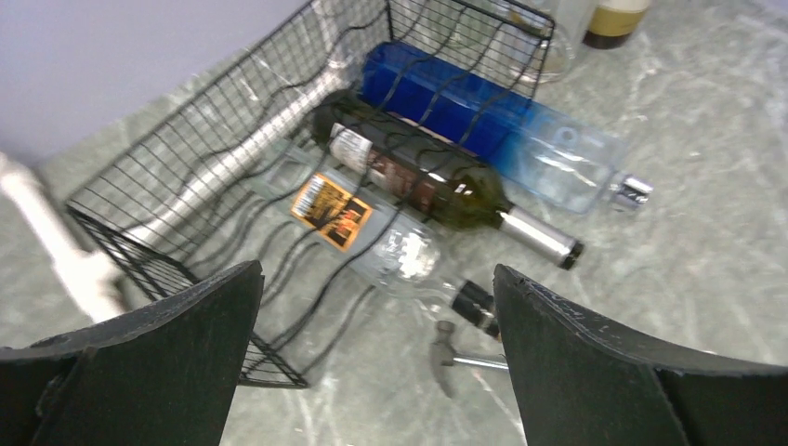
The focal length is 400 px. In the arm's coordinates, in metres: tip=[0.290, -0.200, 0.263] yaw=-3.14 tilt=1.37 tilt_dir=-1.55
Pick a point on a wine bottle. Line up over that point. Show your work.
Wine bottle: pixel (450, 186)
Where the gripper would land: (404, 369)
Offset right in the picture ≈ 0.043 m
Offset up in the picture ≈ 0.145 m
Picture right, in the arm's axes = (cos(yaw), sin(yaw)) = (cos(-3.14), sin(-3.14)) = (-1.000, -0.002)
Picture up, in the arm's axes = (-sin(yaw), cos(yaw)) = (0.002, -1.000)
Move = offset right × picture right + offset up × picture up = 0.043 × (-1.000, -0.002) + 0.145 × (0.002, -1.000) = (-0.043, -0.145) m
Goal = tip + move = (0.290, -0.200) + (-0.043, -0.145) = (0.247, -0.345) m
Length of the move = √((-0.043)² + (-0.145)²) = 0.151 m
Lined up already (within 0.02 m)? 0.151 ≥ 0.02, so no
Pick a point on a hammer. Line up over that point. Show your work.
Hammer: pixel (444, 357)
Where the gripper would land: (404, 369)
Offset right in the picture ≈ 0.036 m
Offset up in the picture ≈ 0.009 m
Picture right, in the arm's axes = (cos(yaw), sin(yaw)) = (cos(-3.14), sin(-3.14)) = (-1.000, -0.002)
Picture up, in the arm's axes = (-sin(yaw), cos(yaw)) = (0.002, -1.000)
Move = offset right × picture right + offset up × picture up = 0.036 × (-1.000, -0.002) + 0.009 × (0.002, -1.000) = (-0.036, -0.009) m
Goal = tip + move = (0.290, -0.200) + (-0.036, -0.009) = (0.254, -0.209) m
Length of the move = √((-0.036)² + (-0.009)²) = 0.037 m
Lined up already (within 0.02 m)? 0.037 ≥ 0.02, so no
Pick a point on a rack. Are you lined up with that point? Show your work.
Rack: pixel (171, 214)
Where the gripper would land: (404, 369)
Offset right in the picture ≈ -0.253 m
Offset up in the picture ≈ 0.155 m
Picture right, in the arm's axes = (cos(yaw), sin(yaw)) = (cos(-3.14), sin(-3.14)) = (-1.000, -0.002)
Picture up, in the arm's axes = (-sin(yaw), cos(yaw)) = (0.002, -1.000)
Move = offset right × picture right + offset up × picture up = -0.253 × (-1.000, -0.002) + 0.155 × (0.002, -1.000) = (0.253, -0.154) m
Goal = tip + move = (0.290, -0.200) + (0.253, -0.154) = (0.543, -0.354) m
Length of the move = √(0.253² + (-0.154)²) = 0.296 m
Lined up (within 0.02 m)? 0.296 ≥ 0.02, so no
